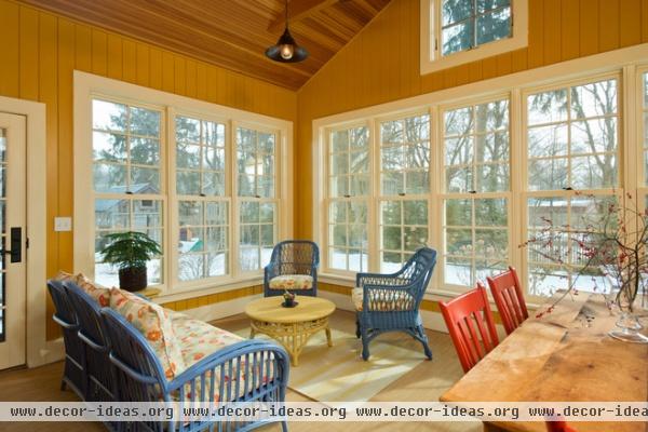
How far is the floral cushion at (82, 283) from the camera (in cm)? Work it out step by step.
Opposite edges: (59, 272), (109, 302)
Real span ≈ 34.7 cm
Span in pixels = √((109 - 59)² + (302 - 272)²) = 58 px
Focal length ≈ 350 px
Depth = focal length · real span / span in pixels = 350 · 34.7 / 58 = 209.4 cm
